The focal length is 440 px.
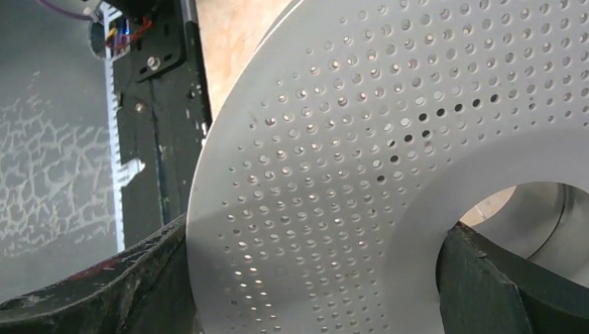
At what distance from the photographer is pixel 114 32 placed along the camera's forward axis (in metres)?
0.534

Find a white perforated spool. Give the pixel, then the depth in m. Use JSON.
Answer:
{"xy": [473, 67], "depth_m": 0.099}

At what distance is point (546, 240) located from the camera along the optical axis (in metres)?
0.130

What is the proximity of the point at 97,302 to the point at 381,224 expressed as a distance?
0.224 ft

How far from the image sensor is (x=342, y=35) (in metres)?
0.097

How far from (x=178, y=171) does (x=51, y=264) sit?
0.635ft

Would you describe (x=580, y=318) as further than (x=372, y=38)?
No

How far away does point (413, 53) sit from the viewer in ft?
0.320

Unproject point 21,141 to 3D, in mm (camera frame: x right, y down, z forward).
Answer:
(-345, -32, 586)

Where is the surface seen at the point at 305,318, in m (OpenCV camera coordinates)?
(0.003, 0.043, 0.126)

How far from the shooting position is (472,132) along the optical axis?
0.104 m

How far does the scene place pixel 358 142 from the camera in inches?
4.18

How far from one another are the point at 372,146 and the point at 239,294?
5.5 cm

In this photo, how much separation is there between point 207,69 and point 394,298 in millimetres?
383

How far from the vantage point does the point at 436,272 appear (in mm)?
133

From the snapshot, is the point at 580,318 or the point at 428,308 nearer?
the point at 580,318

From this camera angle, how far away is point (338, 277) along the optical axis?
0.122m

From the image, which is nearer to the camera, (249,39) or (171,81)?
(249,39)
